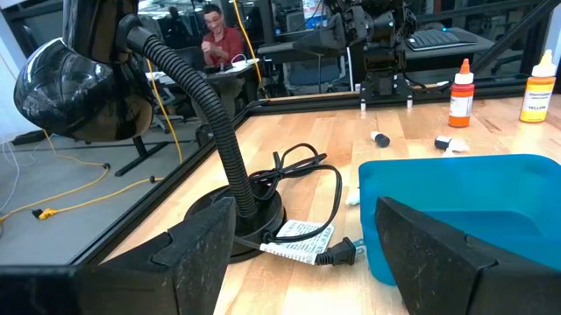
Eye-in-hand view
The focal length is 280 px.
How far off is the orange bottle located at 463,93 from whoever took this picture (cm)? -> 50.3 cm.
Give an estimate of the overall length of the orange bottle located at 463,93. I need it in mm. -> 121 mm.
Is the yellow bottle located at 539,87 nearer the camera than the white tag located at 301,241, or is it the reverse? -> The white tag.
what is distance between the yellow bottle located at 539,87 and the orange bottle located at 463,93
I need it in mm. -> 114 mm.
